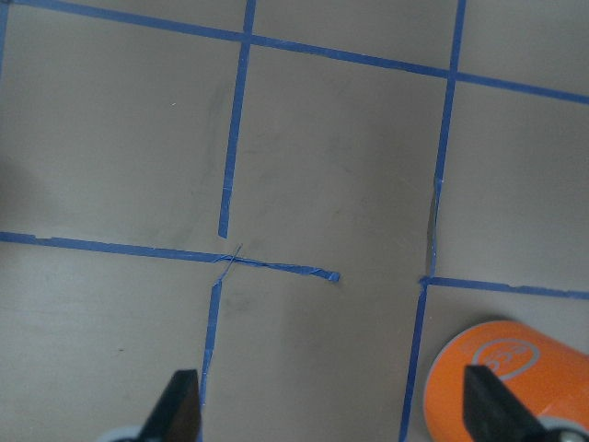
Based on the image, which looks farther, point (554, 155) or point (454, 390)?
point (554, 155)

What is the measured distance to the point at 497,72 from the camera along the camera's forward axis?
491 millimetres

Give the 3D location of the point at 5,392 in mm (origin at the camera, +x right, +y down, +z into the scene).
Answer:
(-304, 179, 445)

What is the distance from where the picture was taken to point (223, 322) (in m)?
0.469

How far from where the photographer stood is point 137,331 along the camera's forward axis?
45.8cm

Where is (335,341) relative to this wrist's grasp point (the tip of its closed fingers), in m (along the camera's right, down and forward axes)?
(0.033, 0.077, 0.326)

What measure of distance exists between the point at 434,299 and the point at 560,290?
0.162 metres

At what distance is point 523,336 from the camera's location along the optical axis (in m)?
0.446

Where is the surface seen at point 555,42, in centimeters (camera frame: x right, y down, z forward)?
(30.4, -21.1, 49.8)

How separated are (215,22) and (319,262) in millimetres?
280

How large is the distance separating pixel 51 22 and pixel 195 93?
15.6 centimetres

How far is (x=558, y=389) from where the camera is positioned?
0.353 metres

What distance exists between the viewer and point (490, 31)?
487mm

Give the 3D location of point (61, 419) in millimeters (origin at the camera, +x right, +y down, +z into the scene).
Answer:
(-250, 210, 454)

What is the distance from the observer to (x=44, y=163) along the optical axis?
1.430 ft

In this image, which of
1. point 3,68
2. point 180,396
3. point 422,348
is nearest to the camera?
point 180,396

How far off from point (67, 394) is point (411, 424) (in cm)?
38.8

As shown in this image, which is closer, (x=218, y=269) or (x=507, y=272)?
(x=218, y=269)

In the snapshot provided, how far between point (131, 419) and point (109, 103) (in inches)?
13.29

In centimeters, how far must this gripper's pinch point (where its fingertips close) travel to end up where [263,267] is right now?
31.4

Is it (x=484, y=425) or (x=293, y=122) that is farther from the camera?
(x=293, y=122)

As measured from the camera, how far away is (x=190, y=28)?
0.445m

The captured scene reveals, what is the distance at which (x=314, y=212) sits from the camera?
474mm

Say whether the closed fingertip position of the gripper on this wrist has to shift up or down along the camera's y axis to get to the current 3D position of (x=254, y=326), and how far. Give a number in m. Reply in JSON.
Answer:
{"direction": "down", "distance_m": 0.057}

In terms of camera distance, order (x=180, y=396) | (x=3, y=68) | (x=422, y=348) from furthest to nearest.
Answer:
(x=422, y=348), (x=3, y=68), (x=180, y=396)

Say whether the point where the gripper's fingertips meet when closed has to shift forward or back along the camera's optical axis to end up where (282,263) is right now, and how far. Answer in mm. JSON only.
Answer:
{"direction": "forward", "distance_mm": 313}

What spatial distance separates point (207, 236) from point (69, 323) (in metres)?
0.170
